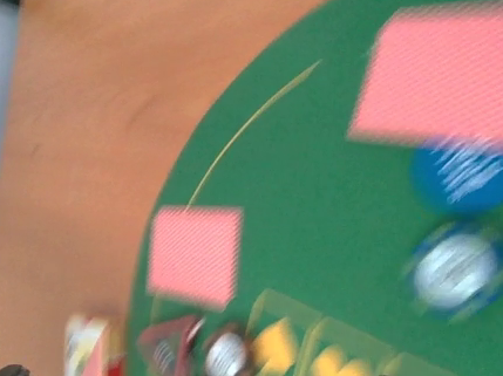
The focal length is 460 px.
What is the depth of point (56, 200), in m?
0.510
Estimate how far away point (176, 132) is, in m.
0.368
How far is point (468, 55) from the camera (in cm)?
21.4
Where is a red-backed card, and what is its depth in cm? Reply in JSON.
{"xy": [466, 70], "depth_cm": 21.5}
